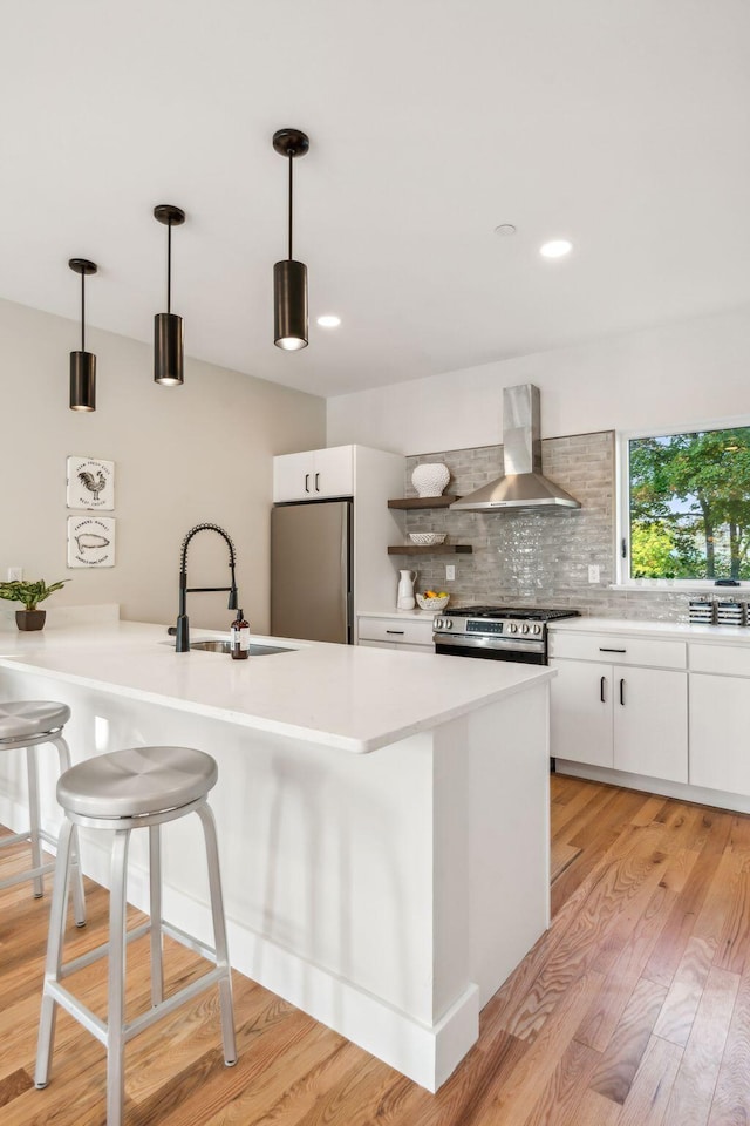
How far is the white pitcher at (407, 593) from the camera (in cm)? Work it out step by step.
Endpoints: (406, 569), (406, 611)
True span ≈ 30.3 cm
Apparent span = 611 − 569 = 42 px
Focal length ≈ 630 px
Depth = focal length × true span / apparent span = 630 × 30.3 / 42 = 454.5 cm
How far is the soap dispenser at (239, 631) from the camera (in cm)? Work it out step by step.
Endpoints: (239, 608), (239, 660)
True span ≈ 17.3 cm
Apparent span = 660 − 608 = 52 px
Depth = focal length × true span / apparent span = 630 × 17.3 / 52 = 209.6 cm
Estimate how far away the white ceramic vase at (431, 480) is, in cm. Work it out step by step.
Endpoints: (410, 478), (451, 478)
True span ≈ 28.5 cm
Apparent span = 451 − 410 = 41 px
Depth = focal length × true span / apparent span = 630 × 28.5 / 41 = 437.9 cm
